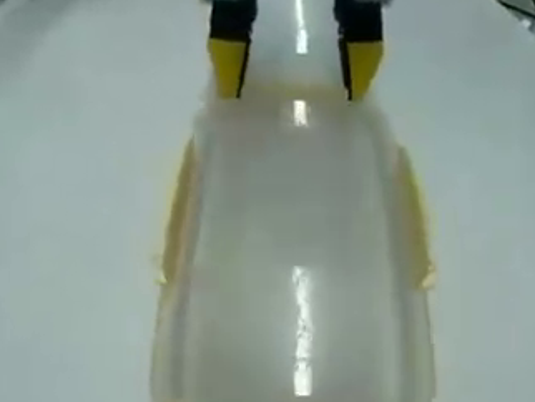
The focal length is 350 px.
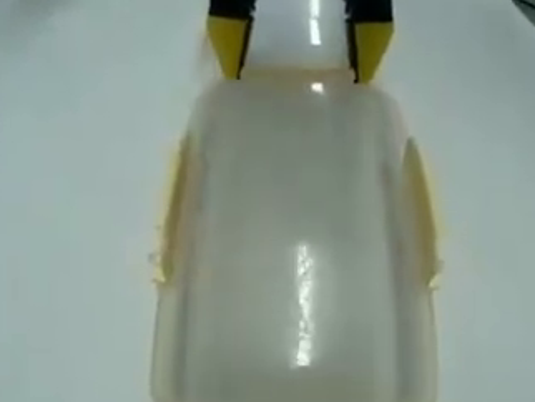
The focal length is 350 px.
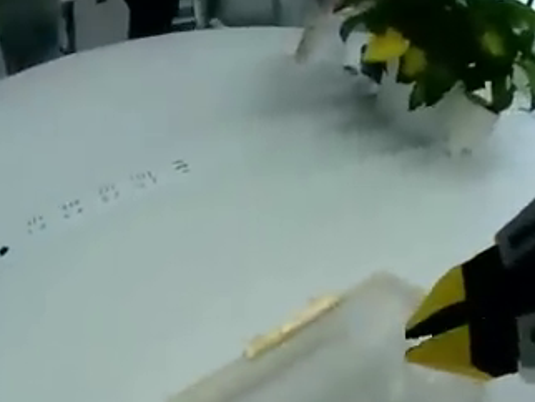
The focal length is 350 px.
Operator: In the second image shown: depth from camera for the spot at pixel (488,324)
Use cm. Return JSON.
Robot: {"value_cm": 12.8}
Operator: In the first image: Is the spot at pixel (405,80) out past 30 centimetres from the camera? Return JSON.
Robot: {"value": false}
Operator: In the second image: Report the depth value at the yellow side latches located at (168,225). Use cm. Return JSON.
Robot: {"value_cm": 14.3}
